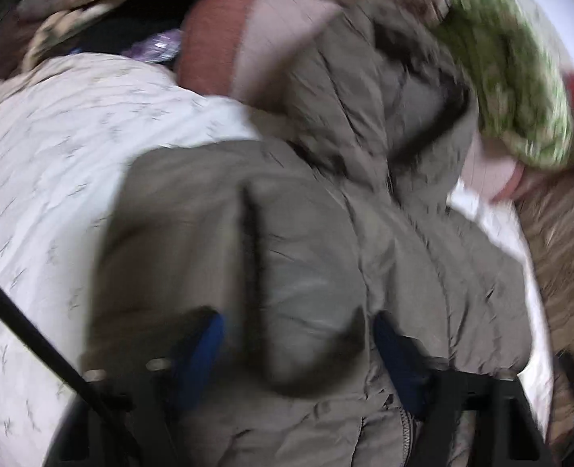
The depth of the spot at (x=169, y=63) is 299 millimetres.
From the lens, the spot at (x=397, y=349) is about 78 millimetres away.
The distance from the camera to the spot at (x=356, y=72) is 185 millimetres.
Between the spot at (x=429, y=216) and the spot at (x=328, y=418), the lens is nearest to the spot at (x=328, y=418).
